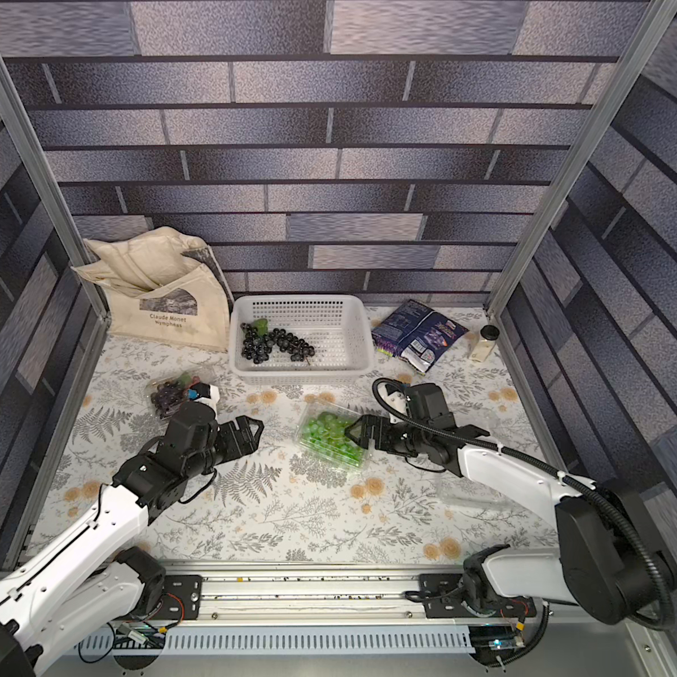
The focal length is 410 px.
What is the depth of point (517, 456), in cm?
56.9
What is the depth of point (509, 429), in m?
0.981
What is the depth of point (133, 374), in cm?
108.2
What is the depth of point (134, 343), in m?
1.152
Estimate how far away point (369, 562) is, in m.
0.797
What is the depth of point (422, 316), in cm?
114.5
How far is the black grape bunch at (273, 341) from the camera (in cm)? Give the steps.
Edge pixels: (241, 341), (305, 341)
Actual size: about 17.6 cm
Size in the image = 305 - 241 = 64 px
Depth = focal length * actual size / size in the image = 410 * 17.6 / 64 = 112.8 cm
